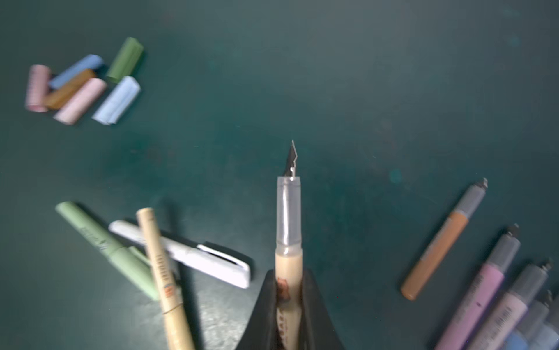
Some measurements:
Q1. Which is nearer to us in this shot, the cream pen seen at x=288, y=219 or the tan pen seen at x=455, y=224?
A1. The cream pen

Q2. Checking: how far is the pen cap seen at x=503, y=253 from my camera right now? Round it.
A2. About 16 centimeters

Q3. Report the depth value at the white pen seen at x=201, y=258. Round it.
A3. About 17 centimeters

